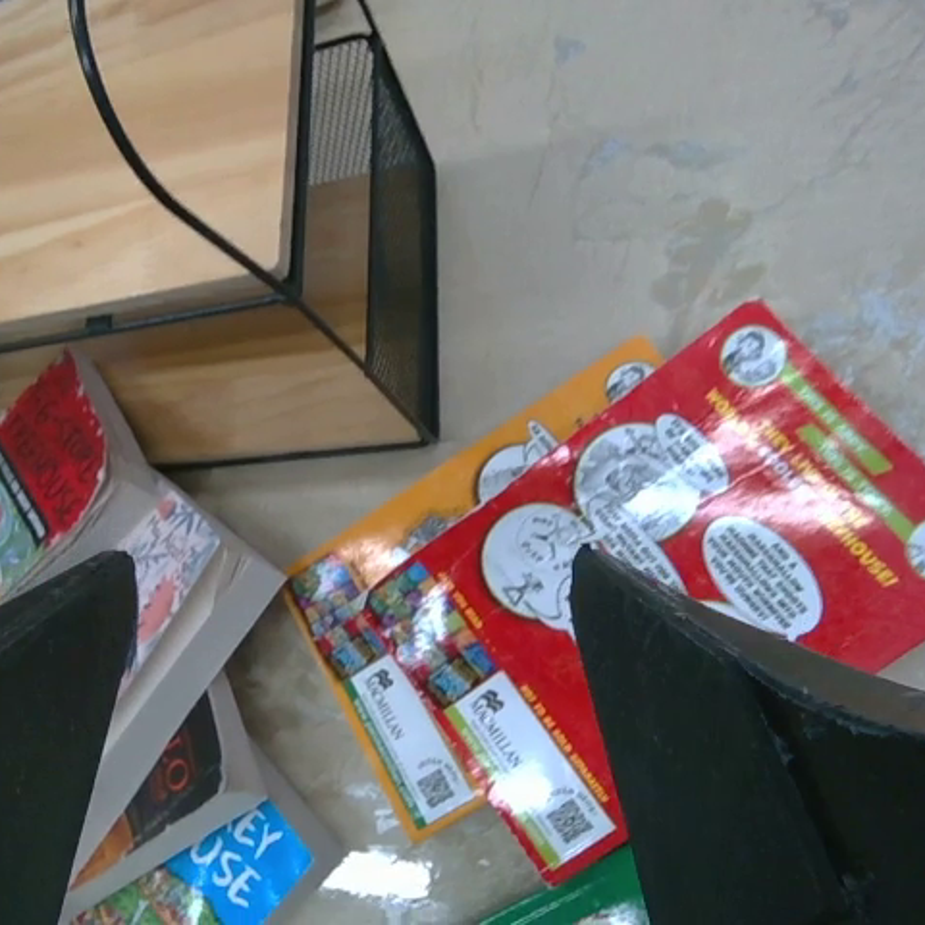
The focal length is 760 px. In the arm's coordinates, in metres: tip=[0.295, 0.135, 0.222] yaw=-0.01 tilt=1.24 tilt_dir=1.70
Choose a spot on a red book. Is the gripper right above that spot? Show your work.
Red book: at (740, 480)
Where the gripper would land: (513, 648)
Error right in the image ~ 0.088 m
Error up in the image ~ 0.057 m
Image right, in the arm's axes = (cos(yaw), sin(yaw)) = (cos(-0.01), sin(-0.01)) = (1.000, -0.010)
Image up, in the arm's axes = (-sin(yaw), cos(yaw)) = (0.010, 1.000)
Move = error right * image right + error up * image up = 0.088 * (1.000, -0.010) + 0.057 * (0.010, 1.000) = (0.089, 0.056) m
Goal = tip + move = (0.295, 0.135) + (0.089, 0.056) = (0.384, 0.191) m
Length of the move = sqrt(0.089**2 + 0.056**2) = 0.105 m
Lined up (within 0.02 m)? 0.105 >= 0.02, so no
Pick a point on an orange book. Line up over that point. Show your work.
Orange book: at (421, 771)
Where the gripper would land: (513, 648)
Error right in the image ~ -0.046 m
Error up in the image ~ -0.045 m
Image right, in the arm's axes = (cos(yaw), sin(yaw)) = (cos(-0.01), sin(-0.01)) = (1.000, -0.010)
Image up, in the arm's axes = (-sin(yaw), cos(yaw)) = (0.010, 1.000)
Move = error right * image right + error up * image up = -0.046 * (1.000, -0.010) + (-0.045) * (0.010, 1.000) = (-0.046, -0.045) m
Goal = tip + move = (0.295, 0.135) + (-0.046, -0.045) = (0.249, 0.090) m
Length of the move = sqrt((-0.046)**2 + (-0.045)**2) = 0.064 m
Lined up before moving (within 0.02 m)? 0.064 >= 0.02, so no
